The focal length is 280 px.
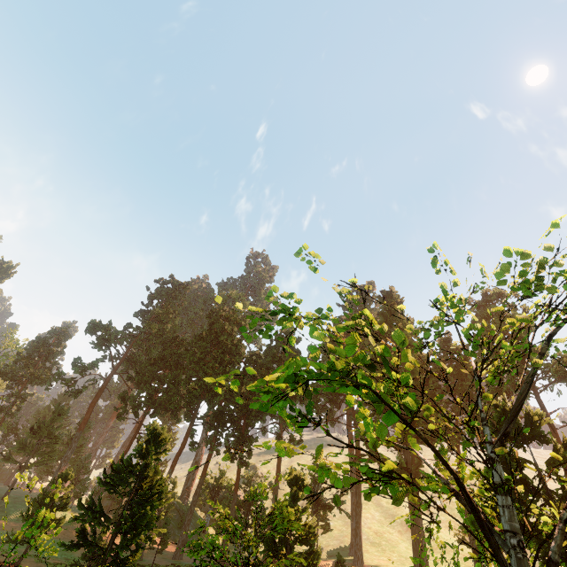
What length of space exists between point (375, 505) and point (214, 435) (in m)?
32.4

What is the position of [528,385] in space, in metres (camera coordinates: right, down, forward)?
(5.62, 2.35, 6.50)

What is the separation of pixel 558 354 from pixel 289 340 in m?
35.5

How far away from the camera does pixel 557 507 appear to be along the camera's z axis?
1388cm

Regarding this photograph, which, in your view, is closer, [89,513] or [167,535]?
[89,513]

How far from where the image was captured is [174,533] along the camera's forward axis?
125 feet

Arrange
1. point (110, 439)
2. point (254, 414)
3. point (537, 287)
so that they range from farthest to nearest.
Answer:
point (110, 439)
point (254, 414)
point (537, 287)

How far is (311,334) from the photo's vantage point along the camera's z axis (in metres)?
6.25

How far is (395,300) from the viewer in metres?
42.7

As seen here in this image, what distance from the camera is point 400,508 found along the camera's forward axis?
4662cm

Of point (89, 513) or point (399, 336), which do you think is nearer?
point (399, 336)

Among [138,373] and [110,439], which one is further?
[110,439]

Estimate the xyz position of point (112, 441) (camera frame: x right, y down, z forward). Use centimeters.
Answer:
(-4252, 3943, 7069)

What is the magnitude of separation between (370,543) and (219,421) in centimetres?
2520

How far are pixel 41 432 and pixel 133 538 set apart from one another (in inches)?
1428

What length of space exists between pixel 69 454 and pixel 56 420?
8009 millimetres

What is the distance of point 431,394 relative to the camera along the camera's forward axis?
3306cm

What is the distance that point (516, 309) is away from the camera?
1390 inches

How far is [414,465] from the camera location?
107ft

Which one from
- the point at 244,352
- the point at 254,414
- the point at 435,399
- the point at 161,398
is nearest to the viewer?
the point at 435,399

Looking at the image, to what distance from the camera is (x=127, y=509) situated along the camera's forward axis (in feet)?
49.6

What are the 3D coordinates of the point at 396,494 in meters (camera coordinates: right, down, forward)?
(2.40, 4.49, 6.02)

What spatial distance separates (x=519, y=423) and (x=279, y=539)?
15.8 m
